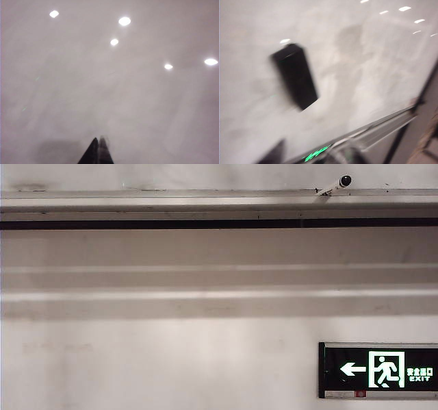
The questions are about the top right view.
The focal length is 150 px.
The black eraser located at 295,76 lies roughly 17.4 cm from the fingertips.
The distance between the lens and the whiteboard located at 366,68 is 44.3 cm.
